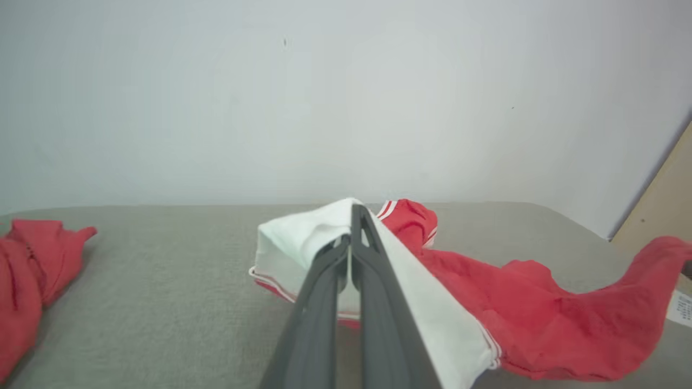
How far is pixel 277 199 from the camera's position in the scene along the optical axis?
614mm

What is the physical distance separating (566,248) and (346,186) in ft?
1.529

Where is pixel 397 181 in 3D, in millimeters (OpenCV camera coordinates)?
(132, -67, 682)

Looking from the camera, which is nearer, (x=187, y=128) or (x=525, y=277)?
(x=525, y=277)

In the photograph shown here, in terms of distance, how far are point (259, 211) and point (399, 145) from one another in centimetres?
37.7

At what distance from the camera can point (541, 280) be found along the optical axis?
315mm

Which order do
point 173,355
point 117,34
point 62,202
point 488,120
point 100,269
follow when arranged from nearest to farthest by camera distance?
point 173,355
point 100,269
point 117,34
point 62,202
point 488,120

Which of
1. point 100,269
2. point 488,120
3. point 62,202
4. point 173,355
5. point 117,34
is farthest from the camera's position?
point 488,120

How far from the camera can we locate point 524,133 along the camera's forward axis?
72.1 cm

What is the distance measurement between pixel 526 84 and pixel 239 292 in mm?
793

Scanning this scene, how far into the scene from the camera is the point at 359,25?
498 millimetres

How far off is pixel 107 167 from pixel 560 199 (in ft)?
4.161

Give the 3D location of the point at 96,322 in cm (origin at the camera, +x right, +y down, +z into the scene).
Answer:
(-21.7, 10.0, 21.6)

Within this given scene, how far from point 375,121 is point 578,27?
566 mm

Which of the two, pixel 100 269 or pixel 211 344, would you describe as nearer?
pixel 211 344

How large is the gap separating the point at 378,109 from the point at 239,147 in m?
0.311

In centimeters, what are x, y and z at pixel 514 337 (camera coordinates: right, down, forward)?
(15.6, 12.2, 23.9)

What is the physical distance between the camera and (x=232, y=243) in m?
0.339

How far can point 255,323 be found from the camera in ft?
0.790

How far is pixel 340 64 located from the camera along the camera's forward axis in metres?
0.520

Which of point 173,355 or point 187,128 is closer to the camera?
point 173,355

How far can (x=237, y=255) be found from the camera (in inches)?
12.54

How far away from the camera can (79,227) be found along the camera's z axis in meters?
0.326
